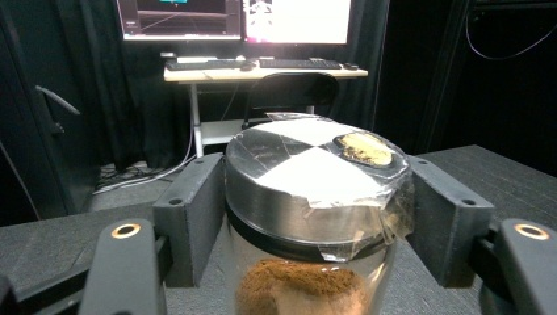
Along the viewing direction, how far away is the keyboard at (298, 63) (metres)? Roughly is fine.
Approx. 1.58 m.
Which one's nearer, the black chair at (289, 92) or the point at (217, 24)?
The black chair at (289, 92).
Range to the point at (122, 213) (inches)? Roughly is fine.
Approx. 9 in.
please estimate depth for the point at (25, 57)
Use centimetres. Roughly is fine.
Approx. 112 cm.
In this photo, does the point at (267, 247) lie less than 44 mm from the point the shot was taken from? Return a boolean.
False
